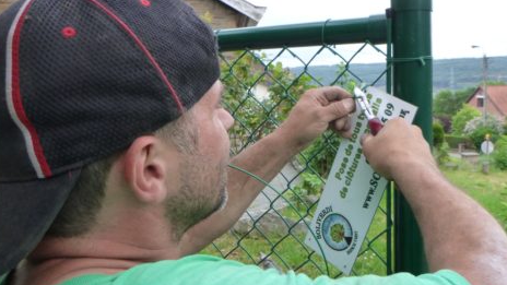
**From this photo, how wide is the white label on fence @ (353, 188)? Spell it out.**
eight centimetres

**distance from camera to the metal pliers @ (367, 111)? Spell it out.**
one hundred thirty-seven centimetres

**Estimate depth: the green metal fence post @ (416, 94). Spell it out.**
one hundred thirty-five centimetres

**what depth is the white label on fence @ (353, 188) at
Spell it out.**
one hundred thirty-nine centimetres

